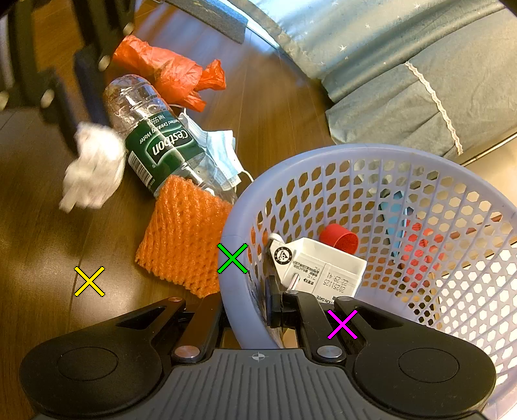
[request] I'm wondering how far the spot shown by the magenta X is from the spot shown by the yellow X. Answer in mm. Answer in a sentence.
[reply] The segment joining the spot shown by the yellow X and the spot shown by the magenta X has a length of 168 mm.
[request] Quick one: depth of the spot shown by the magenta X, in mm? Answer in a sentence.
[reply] The camera's distance to the spot shown by the magenta X comes out to 70 mm.
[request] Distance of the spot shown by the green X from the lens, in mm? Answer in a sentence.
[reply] In camera coordinates, the spot shown by the green X has a depth of 100 mm.
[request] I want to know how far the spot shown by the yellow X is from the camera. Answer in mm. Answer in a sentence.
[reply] Measured from the camera, the spot shown by the yellow X is 140 mm away.
